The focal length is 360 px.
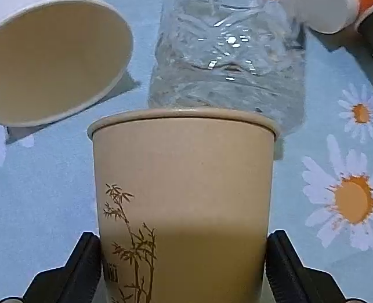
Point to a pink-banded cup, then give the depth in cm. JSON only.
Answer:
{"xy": [40, 23], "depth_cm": 11.6}

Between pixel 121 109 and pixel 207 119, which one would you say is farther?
pixel 121 109

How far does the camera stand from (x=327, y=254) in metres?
0.170

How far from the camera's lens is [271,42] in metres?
0.132

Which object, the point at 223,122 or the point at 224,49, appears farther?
the point at 224,49

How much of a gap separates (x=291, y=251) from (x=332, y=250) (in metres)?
0.084

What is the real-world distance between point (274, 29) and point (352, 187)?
0.339 ft

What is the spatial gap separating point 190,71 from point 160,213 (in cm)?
6.0

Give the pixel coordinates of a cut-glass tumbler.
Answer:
(231,34)

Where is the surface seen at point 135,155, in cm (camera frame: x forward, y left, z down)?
(10.0, 1.4, 0.1)

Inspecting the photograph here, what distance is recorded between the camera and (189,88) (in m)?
0.135

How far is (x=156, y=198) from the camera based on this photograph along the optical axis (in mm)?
98

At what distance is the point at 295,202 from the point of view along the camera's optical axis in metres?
0.177

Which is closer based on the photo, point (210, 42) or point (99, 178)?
point (99, 178)

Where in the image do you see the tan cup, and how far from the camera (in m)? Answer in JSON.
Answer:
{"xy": [184, 255], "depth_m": 0.097}

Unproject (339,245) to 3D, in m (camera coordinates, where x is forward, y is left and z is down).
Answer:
(0.173, -0.080, 0.050)

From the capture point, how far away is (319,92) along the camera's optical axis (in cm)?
19.8

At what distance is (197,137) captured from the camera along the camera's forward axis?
9.7 centimetres

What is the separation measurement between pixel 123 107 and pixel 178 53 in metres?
0.056

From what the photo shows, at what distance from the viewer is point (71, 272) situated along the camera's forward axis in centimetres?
9.3
